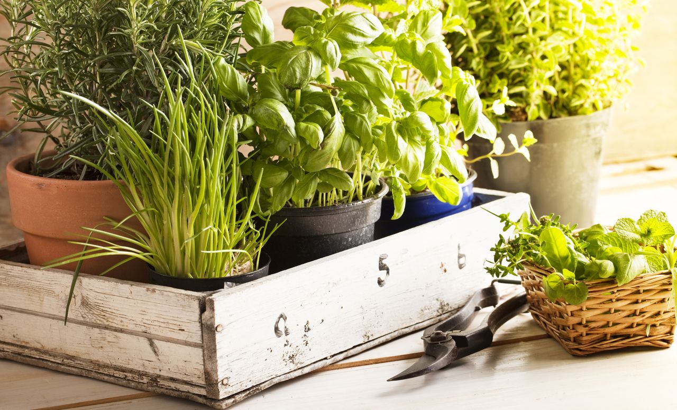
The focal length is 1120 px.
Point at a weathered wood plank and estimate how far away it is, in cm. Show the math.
Position in the image: (351, 297)
Edge pixels: (219, 354), (527, 202)
Apparent size = sqrt((527 - 219)^2 + (354 - 202)^2) = 343 px
Physical size ≈ 33.2 cm
Distance from the camera = focal length * physical size / apparent size = 1120 * 33.2 / 343 = 108.4 cm
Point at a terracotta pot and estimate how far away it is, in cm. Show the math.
Position in the image: (66, 218)
Edge pixels: (7, 179), (147, 274)
Apparent size = sqrt((147 - 7)^2 + (274 - 179)^2) = 169 px
Physical size ≈ 16.0 cm
Distance from the camera = focal length * physical size / apparent size = 1120 * 16.0 / 169 = 106.0 cm
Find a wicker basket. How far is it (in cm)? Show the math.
Position in the image: (606, 312)
Edge pixels: (530, 310), (674, 315)
Apparent size = sqrt((674 - 530)^2 + (315 - 310)^2) = 144 px
Physical size ≈ 13.6 cm
Distance from the camera = focal length * physical size / apparent size = 1120 * 13.6 / 144 = 105.8 cm
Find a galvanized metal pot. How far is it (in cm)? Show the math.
Position in the image: (551, 165)
Edge pixels: (473, 168), (601, 163)
Apparent size = sqrt((601 - 473)^2 + (168 - 163)^2) = 128 px
Physical size ≈ 16.0 cm
Distance from the camera = focal length * physical size / apparent size = 1120 * 16.0 / 128 = 140.0 cm
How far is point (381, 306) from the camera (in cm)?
112.0
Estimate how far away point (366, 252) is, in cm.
108.7
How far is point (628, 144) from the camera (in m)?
1.80
